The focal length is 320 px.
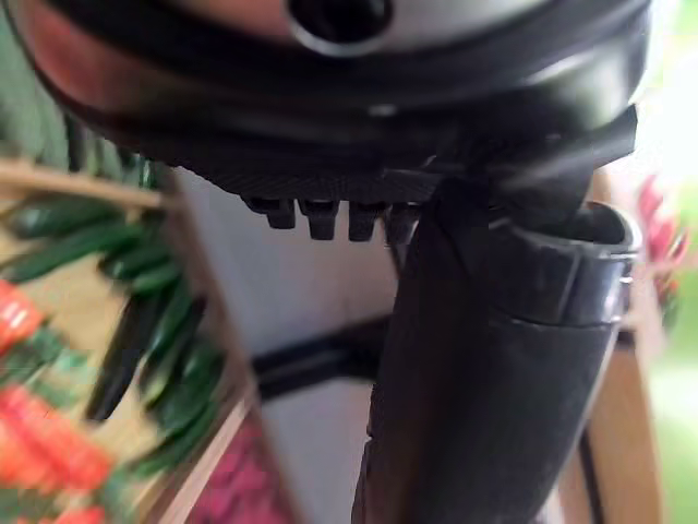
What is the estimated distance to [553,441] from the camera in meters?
0.054

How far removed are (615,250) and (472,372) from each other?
2.7 centimetres

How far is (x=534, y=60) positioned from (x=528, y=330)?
1.37 inches

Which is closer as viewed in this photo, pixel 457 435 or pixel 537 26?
pixel 537 26

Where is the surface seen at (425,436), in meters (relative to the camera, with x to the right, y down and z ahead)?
(0.012, 0.029, 0.060)

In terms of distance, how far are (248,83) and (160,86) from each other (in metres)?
0.012

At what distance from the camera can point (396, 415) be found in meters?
0.066

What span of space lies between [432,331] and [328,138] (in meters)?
0.035

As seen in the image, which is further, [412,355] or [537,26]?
[412,355]

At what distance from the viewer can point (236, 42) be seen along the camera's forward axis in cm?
3.8

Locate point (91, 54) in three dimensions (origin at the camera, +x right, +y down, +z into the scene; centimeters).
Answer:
(-3.4, -2.8, 4.0)

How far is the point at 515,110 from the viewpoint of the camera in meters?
0.043

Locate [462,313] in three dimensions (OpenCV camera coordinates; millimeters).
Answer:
(16, 6, 51)

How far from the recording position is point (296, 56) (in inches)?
1.56

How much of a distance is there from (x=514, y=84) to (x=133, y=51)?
0.047 meters

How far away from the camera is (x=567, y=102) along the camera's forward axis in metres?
0.043

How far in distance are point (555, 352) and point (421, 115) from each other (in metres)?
0.039

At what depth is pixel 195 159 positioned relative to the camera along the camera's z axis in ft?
0.177

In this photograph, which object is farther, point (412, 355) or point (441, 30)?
point (412, 355)

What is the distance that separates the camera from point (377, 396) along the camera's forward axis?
0.075 metres

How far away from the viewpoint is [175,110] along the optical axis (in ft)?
0.147
